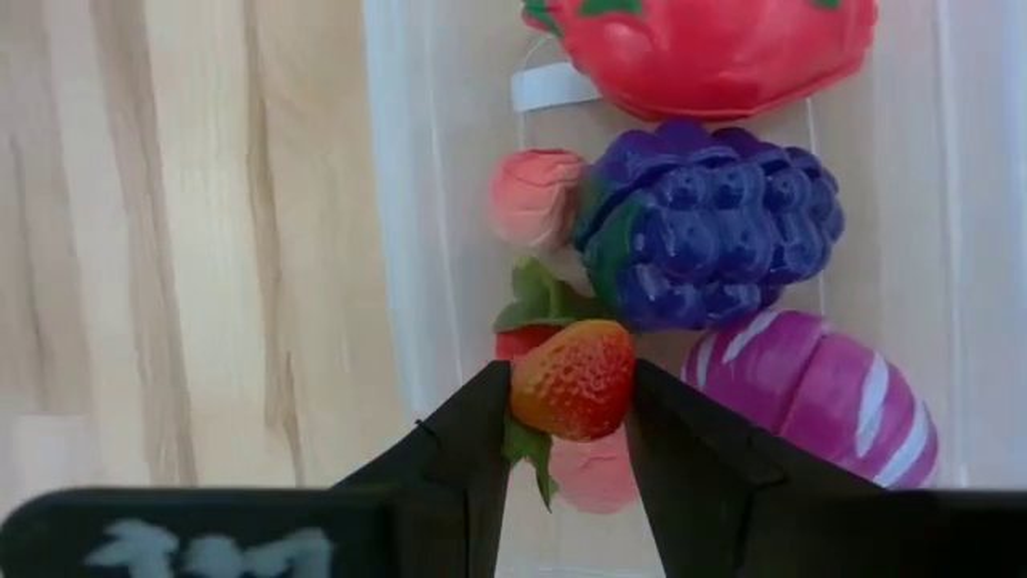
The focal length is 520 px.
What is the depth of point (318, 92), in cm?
17.3
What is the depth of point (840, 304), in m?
0.14
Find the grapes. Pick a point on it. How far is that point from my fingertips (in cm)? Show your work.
Where the fingertips would meet: pixel (565, 379), depth: about 10.9 cm
Grapes: pixel (724, 225), depth: about 10.4 cm
Ahead = object depth - fingertip depth = 10.4 - 10.9 = -0.5 cm
Right of the fingertips: about 3.2 cm
Down from the fingertips: about -3.2 cm
Straight-line distance = sqrt(ahead^2 + right^2 + down^2) = sqrt((-0.5)^2 + 3.2^2 + (-3.2)^2) = 4.6 cm
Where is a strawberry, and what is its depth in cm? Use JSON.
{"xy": [573, 381], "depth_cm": 8.9}
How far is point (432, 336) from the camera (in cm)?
16.9
